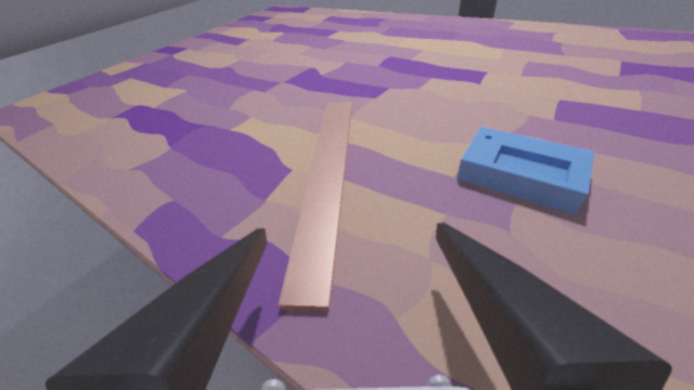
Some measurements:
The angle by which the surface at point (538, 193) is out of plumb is 0°.
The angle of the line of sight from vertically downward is 46°.
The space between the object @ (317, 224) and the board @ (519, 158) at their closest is 8 centimeters.
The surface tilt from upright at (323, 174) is 90°.
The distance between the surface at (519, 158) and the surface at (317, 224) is 15 centimeters.
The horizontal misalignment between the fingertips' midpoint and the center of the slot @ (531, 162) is 14 centimeters.
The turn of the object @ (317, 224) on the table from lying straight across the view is 86°.
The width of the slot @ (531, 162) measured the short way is 2 centimeters.
